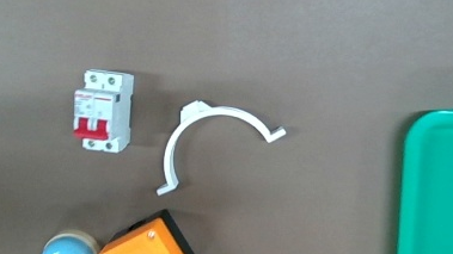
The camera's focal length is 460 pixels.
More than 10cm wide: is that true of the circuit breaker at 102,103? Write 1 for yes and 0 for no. 0
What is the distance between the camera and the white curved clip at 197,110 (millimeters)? 477mm
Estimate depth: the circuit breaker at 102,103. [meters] 0.428m
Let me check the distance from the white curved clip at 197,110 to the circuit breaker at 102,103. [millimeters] 96mm
